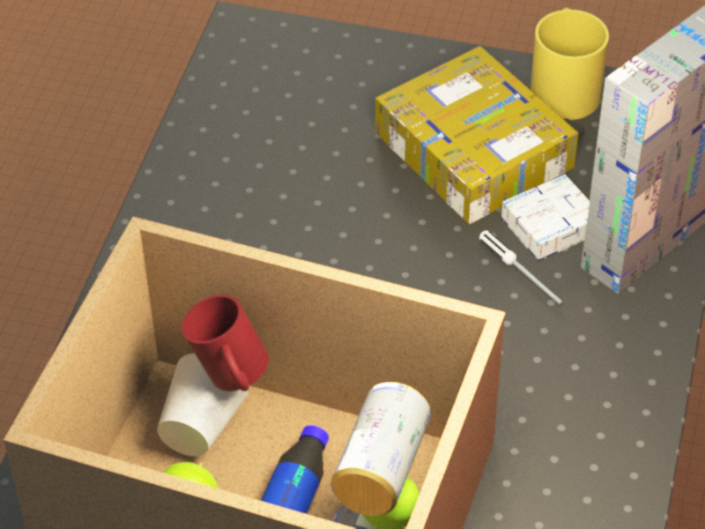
Input: Camera-to-can at pixel column 381, row 449 range, in m?
Output: 1.74 m
Input: Estimate depth: the screwdriver at pixel column 510, row 259. (in m)
Output: 2.14 m
Input: ok so the spot at column 389, row 96 and the cup at pixel column 196, row 409, which one is further away from the camera in this shot
Output: the spot at column 389, row 96
Input: Determine whether the spot at column 292, row 27 is positioned at a distance of less than 6 m from the camera.
Output: yes
Input: Taking depth into account, what's the distance between the mug at pixel column 225, row 343 and the can at pixel column 381, row 449, in m?
Output: 0.22 m
Input: Which one's nearer, the mug at pixel column 225, row 343 or the spot at column 412, row 108?
Output: the mug at pixel column 225, row 343
